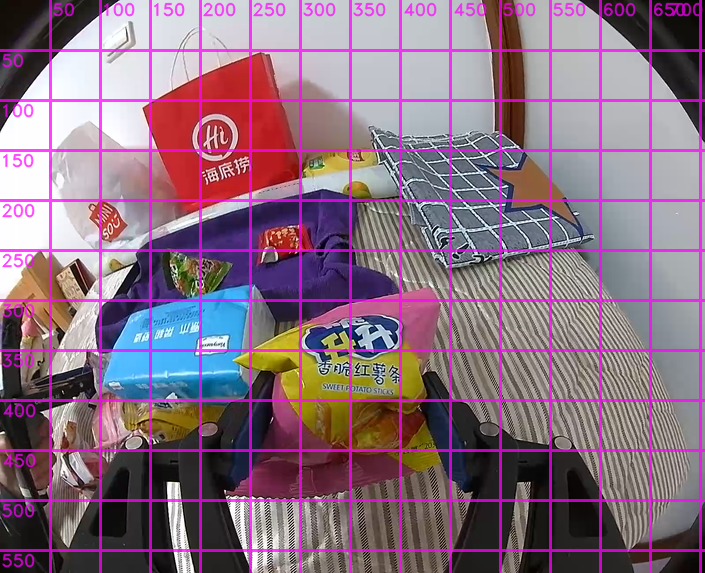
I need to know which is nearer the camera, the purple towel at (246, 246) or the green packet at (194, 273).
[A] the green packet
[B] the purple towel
A
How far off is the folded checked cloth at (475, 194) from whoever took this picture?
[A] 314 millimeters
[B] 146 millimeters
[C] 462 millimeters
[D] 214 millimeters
A
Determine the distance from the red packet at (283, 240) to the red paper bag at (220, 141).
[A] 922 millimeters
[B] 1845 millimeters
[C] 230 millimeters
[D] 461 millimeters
C
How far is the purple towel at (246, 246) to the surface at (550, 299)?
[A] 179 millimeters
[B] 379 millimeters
B
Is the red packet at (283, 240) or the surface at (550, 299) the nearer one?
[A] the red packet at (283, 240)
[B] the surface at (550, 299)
B
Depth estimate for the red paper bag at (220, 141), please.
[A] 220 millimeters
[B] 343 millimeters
B
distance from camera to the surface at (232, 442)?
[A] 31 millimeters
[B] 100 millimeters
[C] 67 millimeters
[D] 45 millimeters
C
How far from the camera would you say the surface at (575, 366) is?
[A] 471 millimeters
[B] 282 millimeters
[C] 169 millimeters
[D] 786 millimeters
C
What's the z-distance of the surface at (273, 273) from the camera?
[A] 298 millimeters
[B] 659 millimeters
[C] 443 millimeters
A
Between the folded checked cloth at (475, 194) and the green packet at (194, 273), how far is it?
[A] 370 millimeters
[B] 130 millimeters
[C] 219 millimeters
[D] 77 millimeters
A
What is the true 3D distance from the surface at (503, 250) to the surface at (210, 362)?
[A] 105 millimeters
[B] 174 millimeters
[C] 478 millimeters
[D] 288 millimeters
D
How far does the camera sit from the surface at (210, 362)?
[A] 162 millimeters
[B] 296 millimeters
A
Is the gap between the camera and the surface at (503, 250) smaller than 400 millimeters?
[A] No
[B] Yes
B
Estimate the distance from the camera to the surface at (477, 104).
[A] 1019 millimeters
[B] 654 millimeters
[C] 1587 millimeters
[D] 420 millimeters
D
